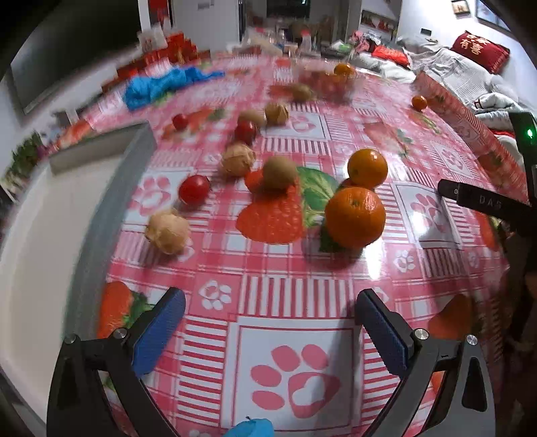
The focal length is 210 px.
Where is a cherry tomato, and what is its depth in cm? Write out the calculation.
Pixel: (194, 189)
Edges: (183, 203), (205, 175)
Size in pixels = √((205 − 183)² + (203 − 175)²) = 36 px
Actual size ≈ 2.5 cm
Distance from the camera = focal length × actual size ÷ size in pixels = 210 × 2.5 ÷ 36 = 14.6 cm
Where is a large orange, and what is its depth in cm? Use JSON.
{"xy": [354, 217], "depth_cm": 11.1}
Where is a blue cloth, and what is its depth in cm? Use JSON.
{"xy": [161, 84], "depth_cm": 27.7}
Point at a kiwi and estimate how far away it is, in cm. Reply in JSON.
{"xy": [279, 174], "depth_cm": 14.4}
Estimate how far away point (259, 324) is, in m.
0.106
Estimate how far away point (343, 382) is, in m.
0.086
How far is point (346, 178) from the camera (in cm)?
17.0
